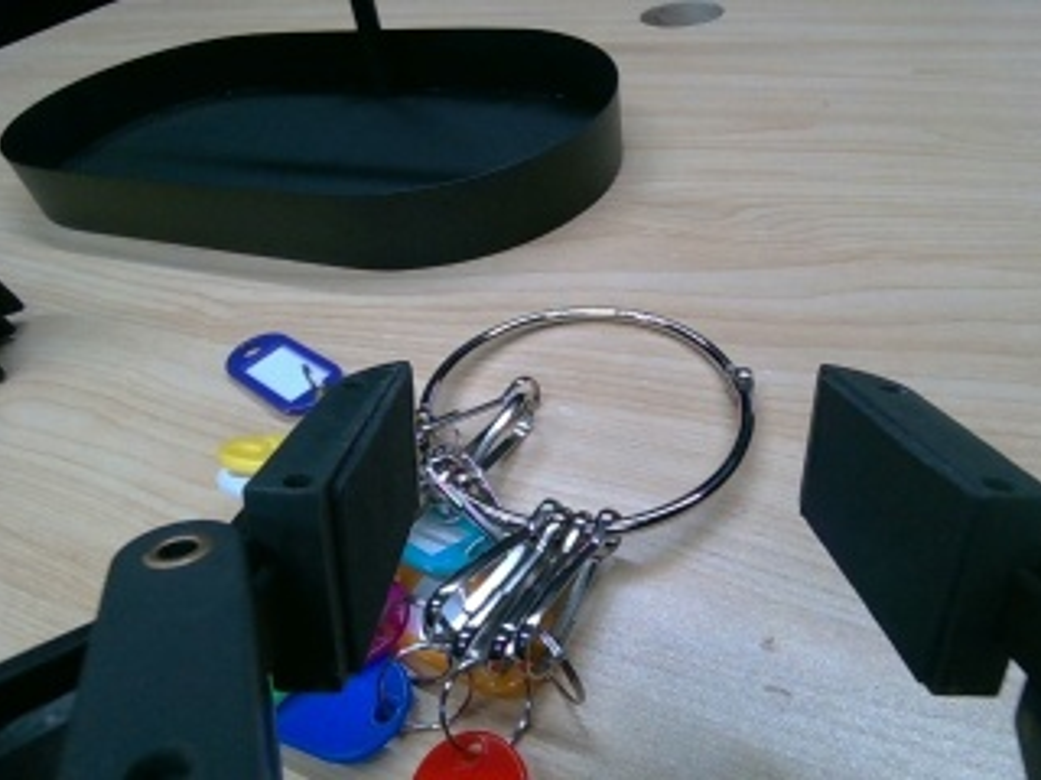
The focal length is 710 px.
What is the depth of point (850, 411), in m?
0.09
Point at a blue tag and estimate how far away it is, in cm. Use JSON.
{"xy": [447, 541], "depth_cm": 15.1}
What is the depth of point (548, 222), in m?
0.25
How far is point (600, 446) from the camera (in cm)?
17.9
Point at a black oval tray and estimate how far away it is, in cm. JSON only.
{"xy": [395, 147], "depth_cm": 32.2}
